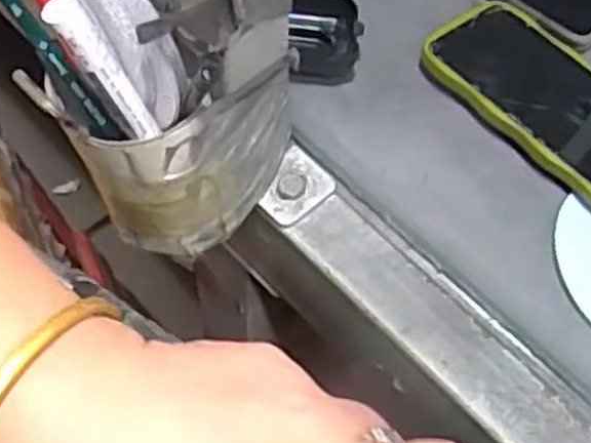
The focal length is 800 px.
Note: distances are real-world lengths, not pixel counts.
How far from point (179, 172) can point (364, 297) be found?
0.113 metres

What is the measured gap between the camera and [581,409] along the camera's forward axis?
386 mm

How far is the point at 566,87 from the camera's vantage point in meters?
0.482

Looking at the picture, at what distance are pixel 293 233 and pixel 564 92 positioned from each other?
0.187 metres

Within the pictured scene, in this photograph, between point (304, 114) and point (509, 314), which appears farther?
point (304, 114)

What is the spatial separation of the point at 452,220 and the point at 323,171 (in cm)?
7.5

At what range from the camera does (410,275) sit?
0.417 metres

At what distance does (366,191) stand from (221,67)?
0.122 m

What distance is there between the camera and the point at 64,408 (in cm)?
19.6

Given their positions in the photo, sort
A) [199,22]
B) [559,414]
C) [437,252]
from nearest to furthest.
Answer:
[199,22] < [559,414] < [437,252]

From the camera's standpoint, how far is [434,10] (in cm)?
52.4

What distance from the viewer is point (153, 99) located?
1.203ft

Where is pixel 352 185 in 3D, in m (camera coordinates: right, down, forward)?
(0.031, -0.020, 0.444)

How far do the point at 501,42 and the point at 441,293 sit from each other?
17.6 cm

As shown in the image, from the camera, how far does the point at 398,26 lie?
1.705 ft

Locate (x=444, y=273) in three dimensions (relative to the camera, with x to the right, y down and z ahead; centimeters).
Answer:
(7.8, 2.7, 42.2)

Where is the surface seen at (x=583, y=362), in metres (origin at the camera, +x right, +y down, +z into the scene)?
(0.142, 0.070, 0.402)

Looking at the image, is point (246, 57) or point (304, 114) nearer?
point (246, 57)

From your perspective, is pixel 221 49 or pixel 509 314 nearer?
pixel 221 49

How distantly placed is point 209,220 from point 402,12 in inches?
8.10

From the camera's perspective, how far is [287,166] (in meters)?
0.439

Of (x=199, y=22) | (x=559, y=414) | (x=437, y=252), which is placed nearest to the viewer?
(x=199, y=22)

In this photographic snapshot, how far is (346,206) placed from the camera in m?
0.434
